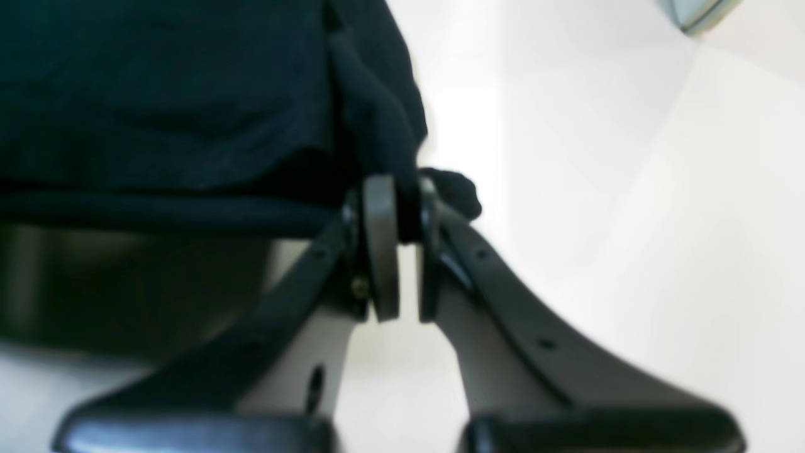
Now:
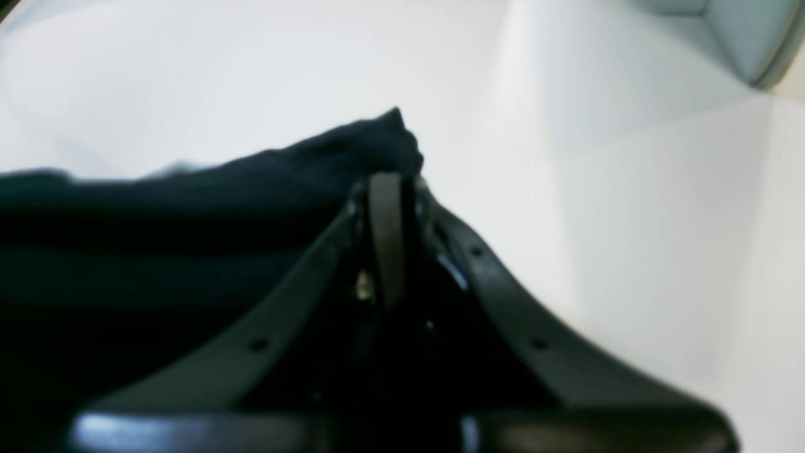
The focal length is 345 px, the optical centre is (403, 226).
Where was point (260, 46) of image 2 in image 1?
out of view
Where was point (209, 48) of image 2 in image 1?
out of view
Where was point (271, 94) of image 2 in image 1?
out of view
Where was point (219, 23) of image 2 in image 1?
out of view
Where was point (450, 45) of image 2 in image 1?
out of view
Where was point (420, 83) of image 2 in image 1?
out of view
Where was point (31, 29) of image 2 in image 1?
out of view
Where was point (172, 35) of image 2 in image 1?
out of view
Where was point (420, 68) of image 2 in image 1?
out of view
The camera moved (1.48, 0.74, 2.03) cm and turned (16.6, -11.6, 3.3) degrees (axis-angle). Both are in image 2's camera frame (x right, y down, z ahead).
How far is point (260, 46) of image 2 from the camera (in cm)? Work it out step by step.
Match in image 1: out of view, so can't triangulate
Depth ~ 33.7 cm
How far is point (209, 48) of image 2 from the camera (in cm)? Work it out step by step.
Match in image 1: out of view, so can't triangulate
Depth ~ 34.2 cm
